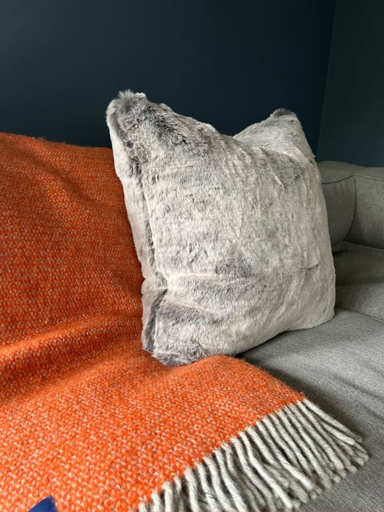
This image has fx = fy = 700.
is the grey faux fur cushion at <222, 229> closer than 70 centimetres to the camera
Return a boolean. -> False
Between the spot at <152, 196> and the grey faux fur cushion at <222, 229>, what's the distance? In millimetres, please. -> Approx. 136 millimetres.
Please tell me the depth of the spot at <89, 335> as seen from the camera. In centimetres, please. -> Approx. 119.2 centimetres.
